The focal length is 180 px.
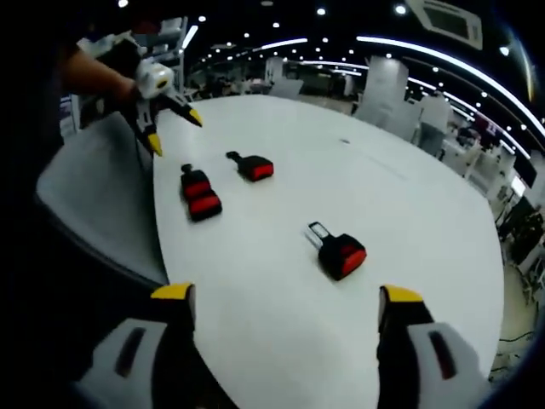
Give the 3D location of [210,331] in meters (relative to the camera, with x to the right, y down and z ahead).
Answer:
(-0.067, 0.121, 0.139)

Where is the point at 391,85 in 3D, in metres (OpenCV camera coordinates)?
(3.032, -3.313, 3.262)

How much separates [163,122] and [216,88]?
466.8cm

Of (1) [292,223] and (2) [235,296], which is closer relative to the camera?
(2) [235,296]

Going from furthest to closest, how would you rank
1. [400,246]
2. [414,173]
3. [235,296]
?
[414,173] → [400,246] → [235,296]

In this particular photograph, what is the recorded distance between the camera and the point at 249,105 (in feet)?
3.576

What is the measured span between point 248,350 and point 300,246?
0.145 m

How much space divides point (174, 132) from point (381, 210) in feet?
2.455

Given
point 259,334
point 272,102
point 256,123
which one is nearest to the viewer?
point 259,334

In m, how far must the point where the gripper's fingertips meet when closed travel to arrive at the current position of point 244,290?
0.073

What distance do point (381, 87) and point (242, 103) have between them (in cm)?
456.8

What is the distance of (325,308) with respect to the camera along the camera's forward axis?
0.169m

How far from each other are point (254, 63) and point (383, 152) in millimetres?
5472

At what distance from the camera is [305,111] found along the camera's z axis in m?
1.026

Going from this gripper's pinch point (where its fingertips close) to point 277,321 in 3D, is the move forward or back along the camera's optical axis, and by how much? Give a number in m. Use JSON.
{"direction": "forward", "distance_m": 0.031}

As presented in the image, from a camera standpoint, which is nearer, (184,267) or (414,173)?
(184,267)

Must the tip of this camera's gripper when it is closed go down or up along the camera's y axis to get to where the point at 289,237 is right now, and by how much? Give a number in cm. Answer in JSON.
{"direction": "up", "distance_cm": 2.3}

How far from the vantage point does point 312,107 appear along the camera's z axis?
3.637ft

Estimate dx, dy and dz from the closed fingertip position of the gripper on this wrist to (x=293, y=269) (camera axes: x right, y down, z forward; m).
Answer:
(0.014, 0.010, 0.080)

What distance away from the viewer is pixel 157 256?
20.3 cm

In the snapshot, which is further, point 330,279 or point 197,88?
point 197,88

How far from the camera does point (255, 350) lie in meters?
0.130

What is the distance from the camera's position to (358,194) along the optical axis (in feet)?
1.119

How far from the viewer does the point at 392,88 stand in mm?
3269

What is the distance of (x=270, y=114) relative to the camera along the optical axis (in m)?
0.854

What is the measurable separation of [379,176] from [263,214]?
1.091 ft

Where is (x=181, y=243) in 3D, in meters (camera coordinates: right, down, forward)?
(-0.131, 0.046, 0.217)
